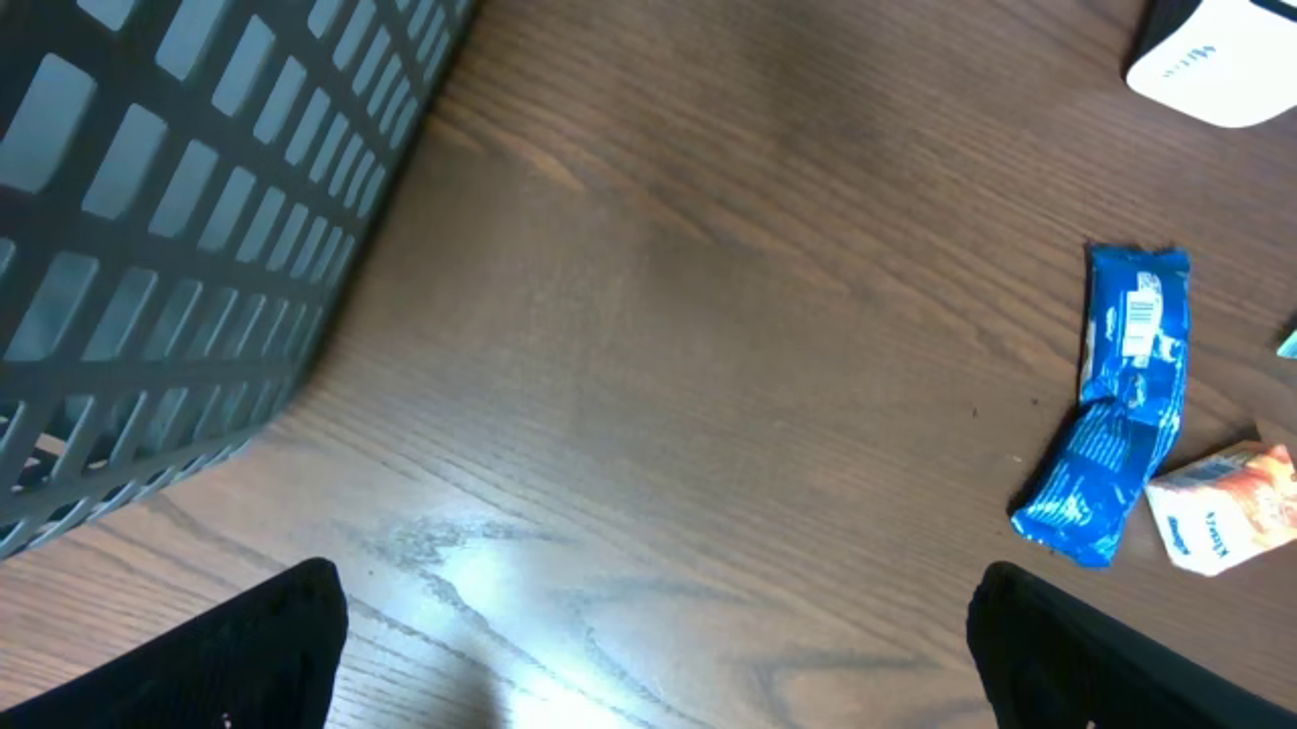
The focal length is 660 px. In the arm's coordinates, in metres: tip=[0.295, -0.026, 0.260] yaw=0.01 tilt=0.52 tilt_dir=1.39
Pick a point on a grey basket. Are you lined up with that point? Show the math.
Grey basket: at (209, 114)
Going straight down, the gripper lands at: (596, 450)
Gap right in the image ≈ -0.110 m
Gap up in the image ≈ 0.104 m
Image right, in the arm's axes = (cos(yaw), sin(yaw)) = (cos(0.01), sin(0.01)) = (1.000, 0.010)
Image up, in the arm's axes = (-sin(yaw), cos(yaw)) = (-0.010, 1.000)
Move = gap right × image right + gap up × image up = -0.110 × (1.000, 0.010) + 0.104 × (-0.010, 1.000) = (-0.111, 0.103) m
Target = tip + move = (0.295, -0.026) + (-0.111, 0.103) = (0.184, 0.077) m
Length of the move = √((-0.111)² + 0.103²) = 0.151 m
Lined up (within 0.02 m)? 0.151 ≥ 0.02, so no
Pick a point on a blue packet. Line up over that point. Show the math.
Blue packet: at (1119, 442)
Going straight down, the gripper lands at: (596, 450)
Gap right in the image ≈ 0.294 m
Gap up in the image ≈ 0.006 m
Image right, in the arm's axes = (cos(yaw), sin(yaw)) = (cos(0.01), sin(0.01)) = (1.000, 0.010)
Image up, in the arm's axes = (-sin(yaw), cos(yaw)) = (-0.010, 1.000)
Move = gap right × image right + gap up × image up = 0.294 × (1.000, 0.010) + 0.006 × (-0.010, 1.000) = (0.294, 0.009) m
Target = tip + move = (0.295, -0.026) + (0.294, 0.009) = (0.589, -0.017) m
Length of the move = √(0.294² + 0.009²) = 0.294 m
Lined up before moving (within 0.02 m)? 0.294 ≥ 0.02, so no
